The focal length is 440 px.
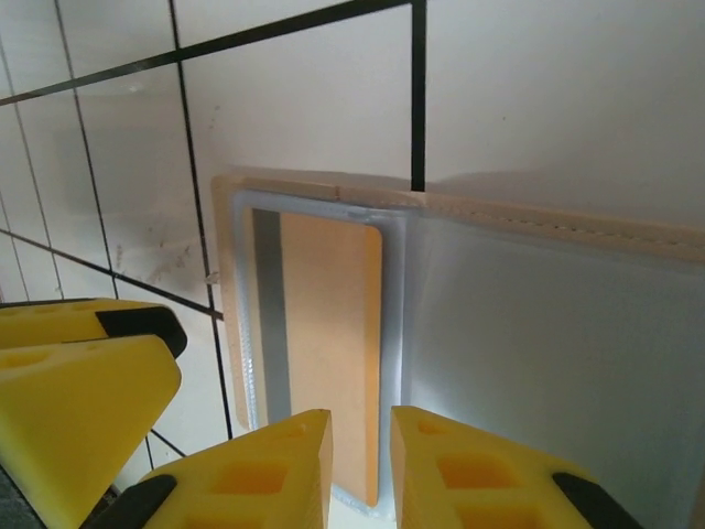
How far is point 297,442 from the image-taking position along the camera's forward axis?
0.074 m

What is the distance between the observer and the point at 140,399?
100 millimetres

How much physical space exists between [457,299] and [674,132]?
2.07 inches

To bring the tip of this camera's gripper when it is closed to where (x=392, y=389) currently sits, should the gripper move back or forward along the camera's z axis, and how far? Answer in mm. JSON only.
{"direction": "forward", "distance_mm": 22}

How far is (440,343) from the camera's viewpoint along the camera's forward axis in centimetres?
11.1

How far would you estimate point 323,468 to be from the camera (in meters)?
0.076

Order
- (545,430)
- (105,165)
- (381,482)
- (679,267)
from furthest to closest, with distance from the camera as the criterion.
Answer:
1. (105,165)
2. (381,482)
3. (545,430)
4. (679,267)

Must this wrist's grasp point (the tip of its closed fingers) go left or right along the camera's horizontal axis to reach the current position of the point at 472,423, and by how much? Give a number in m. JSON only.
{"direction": "right", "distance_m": 0.029}

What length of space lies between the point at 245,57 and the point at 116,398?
0.337ft

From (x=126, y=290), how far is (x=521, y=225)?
217mm

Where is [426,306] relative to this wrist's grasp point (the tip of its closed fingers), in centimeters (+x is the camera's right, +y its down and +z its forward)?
(1.7, -2.5, 1.8)

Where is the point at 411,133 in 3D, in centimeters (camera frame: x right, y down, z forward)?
(1.4, -3.2, 10.4)

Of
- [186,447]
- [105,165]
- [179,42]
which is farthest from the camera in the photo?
[186,447]

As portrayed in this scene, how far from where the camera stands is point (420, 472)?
0.210 ft

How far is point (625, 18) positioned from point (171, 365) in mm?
120

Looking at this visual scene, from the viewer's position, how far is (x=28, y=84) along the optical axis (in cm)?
25.5

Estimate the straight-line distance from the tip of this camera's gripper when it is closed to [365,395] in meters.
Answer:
0.028

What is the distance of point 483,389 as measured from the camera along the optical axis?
0.107m

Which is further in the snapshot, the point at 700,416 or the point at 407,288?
the point at 407,288

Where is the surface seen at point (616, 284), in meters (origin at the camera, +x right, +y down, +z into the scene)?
(0.051, 0.003, 0.083)

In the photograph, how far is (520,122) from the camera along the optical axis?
87 mm

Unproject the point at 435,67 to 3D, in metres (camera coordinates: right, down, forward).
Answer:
(0.018, -0.044, 0.096)

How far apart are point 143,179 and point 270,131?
0.090m

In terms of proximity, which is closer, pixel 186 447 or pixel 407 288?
pixel 407 288

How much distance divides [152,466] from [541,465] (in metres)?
0.288

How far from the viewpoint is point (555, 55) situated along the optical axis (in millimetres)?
80

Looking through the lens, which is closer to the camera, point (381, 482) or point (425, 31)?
point (425, 31)
